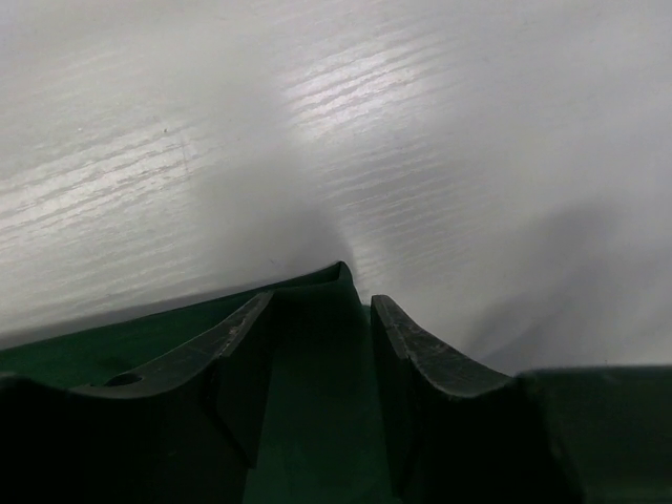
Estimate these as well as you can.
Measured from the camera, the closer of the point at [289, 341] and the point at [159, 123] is the point at [159, 123].
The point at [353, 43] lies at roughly 5.6 in from the camera.
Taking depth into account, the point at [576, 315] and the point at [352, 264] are 4.5 in apart.
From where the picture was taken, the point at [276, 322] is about 6.3 in away.
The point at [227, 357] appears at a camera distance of 3.9 in.
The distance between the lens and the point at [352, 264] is 6.5 in.
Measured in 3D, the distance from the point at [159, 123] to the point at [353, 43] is 2.8 in.
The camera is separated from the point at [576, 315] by 7.7 in.
